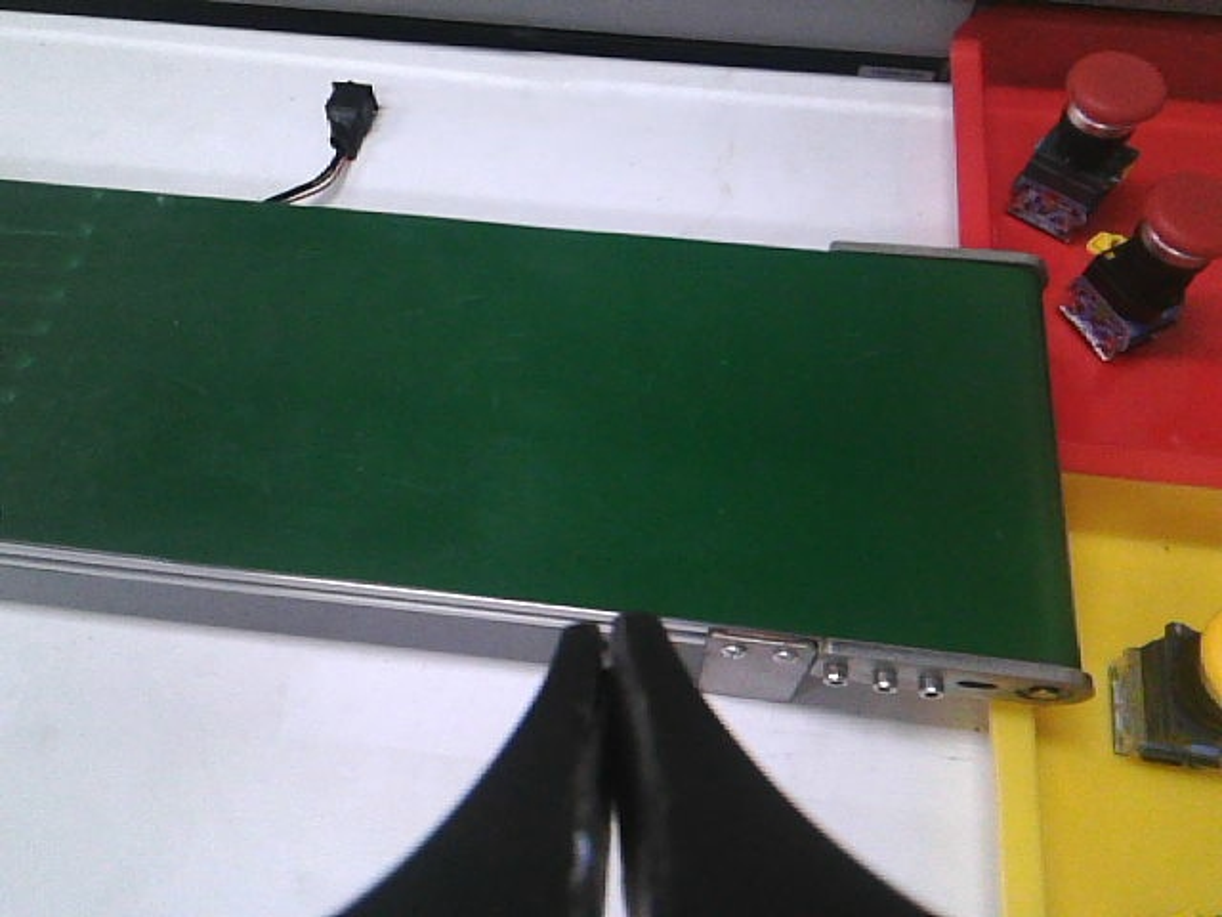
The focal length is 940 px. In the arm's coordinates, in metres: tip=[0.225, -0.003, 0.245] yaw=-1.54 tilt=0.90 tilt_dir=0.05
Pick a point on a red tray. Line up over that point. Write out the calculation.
Red tray: pixel (1138, 415)
Spot straight below the gripper: (642, 867)
Offset right in the image ≈ 0.211 m
Offset up in the image ≈ 0.176 m
Image right, in the arm's axes = (cos(yaw), sin(yaw)) = (cos(-1.54), sin(-1.54)) = (0.031, -1.000)
Image up, in the arm's axes = (-sin(yaw), cos(yaw)) = (1.000, 0.031)
Move = offset right * image right + offset up * image up = 0.211 * (0.031, -1.000) + 0.176 * (1.000, 0.031) = (0.183, -0.206) m
New position = tip + move = (0.225, -0.003) + (0.183, -0.206) = (0.408, -0.209) m
Distance to move = sqrt(0.183^2 + (-0.206)^2) = 0.276 m
Lined up before the move (within 0.02 m)? 0.276 >= 0.02, so no
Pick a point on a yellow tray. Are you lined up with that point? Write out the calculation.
Yellow tray: pixel (1110, 835)
Spot straight below the gripper: (642, 867)
Offset right in the image ≈ 0.158 m
Offset up in the image ≈ 0.015 m
Image right, in the arm's axes = (cos(yaw), sin(yaw)) = (cos(-1.54), sin(-1.54)) = (0.031, -1.000)
Image up, in the arm's axes = (-sin(yaw), cos(yaw)) = (1.000, 0.031)
Move = offset right * image right + offset up * image up = 0.158 * (0.031, -1.000) + 0.015 * (1.000, 0.031) = (0.020, -0.158) m
New position = tip + move = (0.225, -0.003) + (0.020, -0.158) = (0.245, -0.161) m
Distance to move = sqrt(0.020^2 + (-0.158)^2) = 0.159 m
Lined up (within 0.02 m)? 0.159 >= 0.02, so no
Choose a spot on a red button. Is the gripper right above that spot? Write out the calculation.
Red button: pixel (1117, 90)
Spot straight below the gripper: (642, 867)
Offset right in the image ≈ 0.198 m
Offset up in the image ≈ 0.278 m
Image right, in the arm's axes = (cos(yaw), sin(yaw)) = (cos(-1.54), sin(-1.54)) = (0.031, -1.000)
Image up, in the arm's axes = (-sin(yaw), cos(yaw)) = (1.000, 0.031)
Move = offset right * image right + offset up * image up = 0.198 * (0.031, -1.000) + 0.278 * (1.000, 0.031) = (0.284, -0.189) m
New position = tip + move = (0.225, -0.003) + (0.284, -0.189) = (0.509, -0.192) m
Distance to move = sqrt(0.284^2 + (-0.189)^2) = 0.341 m
Lined up (within 0.02 m)? 0.341 >= 0.02, so no
